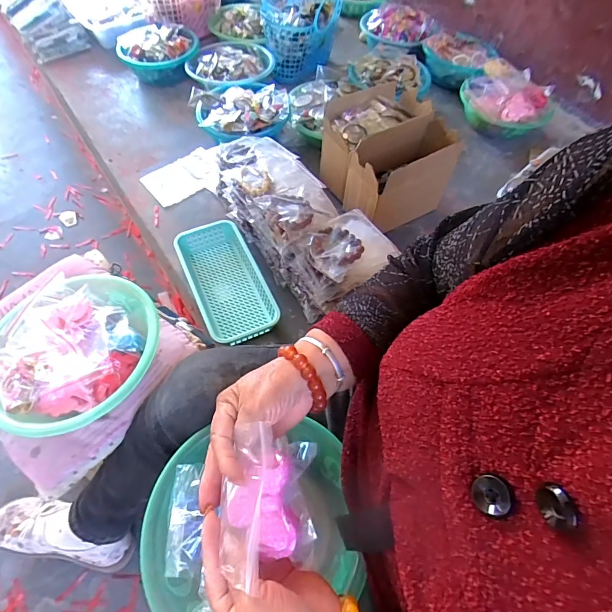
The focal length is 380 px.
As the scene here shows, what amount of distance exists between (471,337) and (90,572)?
0.775 metres

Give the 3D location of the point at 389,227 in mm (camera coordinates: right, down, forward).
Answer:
(186, -175, 846)

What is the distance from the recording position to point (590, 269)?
0.206m

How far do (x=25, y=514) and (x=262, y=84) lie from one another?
42.53 inches

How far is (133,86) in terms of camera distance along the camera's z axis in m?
1.141

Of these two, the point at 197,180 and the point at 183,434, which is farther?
the point at 197,180

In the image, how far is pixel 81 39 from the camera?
47.67 inches

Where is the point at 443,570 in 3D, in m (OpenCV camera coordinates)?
(0.084, 0.162, 0.232)

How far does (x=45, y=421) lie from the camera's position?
1.586ft

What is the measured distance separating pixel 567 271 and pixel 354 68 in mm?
1023

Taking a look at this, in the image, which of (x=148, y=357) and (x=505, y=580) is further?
(x=148, y=357)

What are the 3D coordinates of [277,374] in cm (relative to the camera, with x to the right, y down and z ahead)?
(-2.6, 6.3, 34.7)

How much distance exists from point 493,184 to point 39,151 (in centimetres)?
139.7

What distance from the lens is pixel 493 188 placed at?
3.130ft

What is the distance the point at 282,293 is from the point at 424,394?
0.499 metres

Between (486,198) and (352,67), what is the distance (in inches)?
19.81

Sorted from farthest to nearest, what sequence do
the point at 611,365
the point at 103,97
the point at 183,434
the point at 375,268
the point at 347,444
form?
1. the point at 103,97
2. the point at 375,268
3. the point at 183,434
4. the point at 347,444
5. the point at 611,365

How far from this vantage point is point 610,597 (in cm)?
17.1

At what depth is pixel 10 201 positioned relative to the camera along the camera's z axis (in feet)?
3.702

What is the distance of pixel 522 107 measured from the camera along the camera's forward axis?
3.122ft

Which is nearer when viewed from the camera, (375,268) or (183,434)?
(183,434)

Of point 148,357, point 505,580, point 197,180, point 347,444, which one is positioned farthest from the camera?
point 197,180

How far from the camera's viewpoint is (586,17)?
0.981 m
